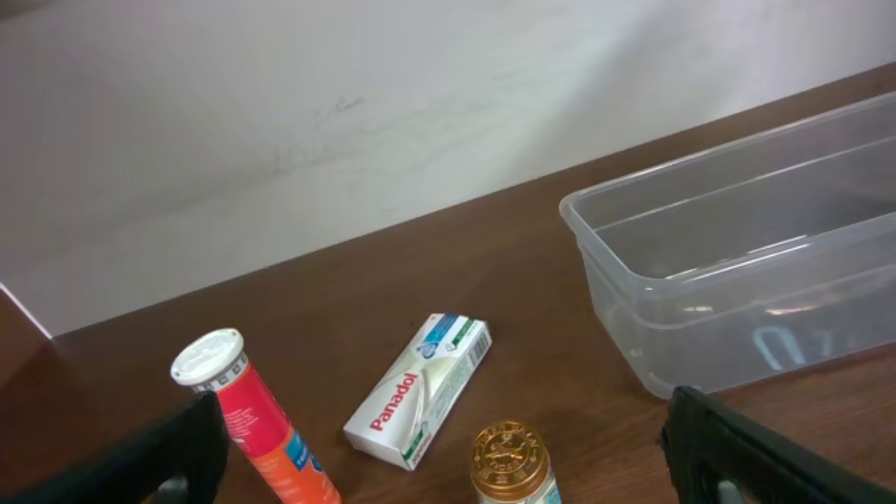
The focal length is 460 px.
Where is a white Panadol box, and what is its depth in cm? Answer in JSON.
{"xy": [394, 424], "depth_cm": 28.8}
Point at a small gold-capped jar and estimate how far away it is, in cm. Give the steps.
Position in the image: (511, 473)
Edges: (472, 462), (549, 462)
Apparent size = 549 - 472 = 77 px
Actual size ≈ 3.6 cm
Depth = focal length · actual size / apparent size = 460 · 3.6 / 77 = 21.5 cm
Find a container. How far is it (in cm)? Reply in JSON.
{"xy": [735, 238], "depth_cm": 35.5}
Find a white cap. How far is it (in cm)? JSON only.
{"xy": [213, 352], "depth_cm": 20.3}
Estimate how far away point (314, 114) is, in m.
0.548
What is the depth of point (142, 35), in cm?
48.9
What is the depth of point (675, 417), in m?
0.091
